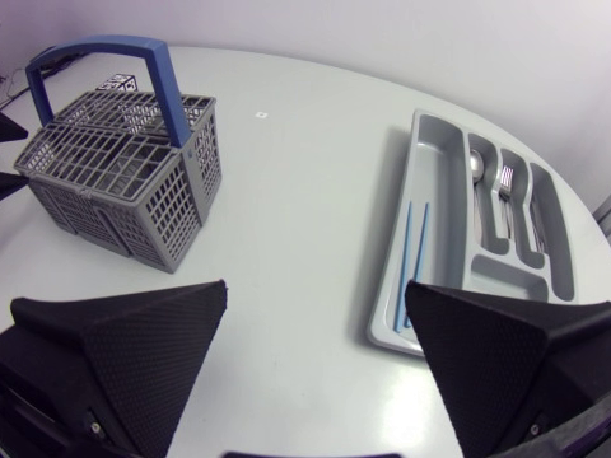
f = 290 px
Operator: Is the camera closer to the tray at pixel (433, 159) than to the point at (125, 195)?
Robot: No.
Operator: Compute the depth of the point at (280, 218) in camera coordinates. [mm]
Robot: 333 millimetres.
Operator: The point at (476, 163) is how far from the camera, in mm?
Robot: 398 millimetres.
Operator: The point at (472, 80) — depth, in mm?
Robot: 513 millimetres.
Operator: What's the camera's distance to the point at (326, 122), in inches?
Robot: 17.7 inches.
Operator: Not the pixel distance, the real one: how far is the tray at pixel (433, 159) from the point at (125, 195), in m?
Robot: 0.425 metres.
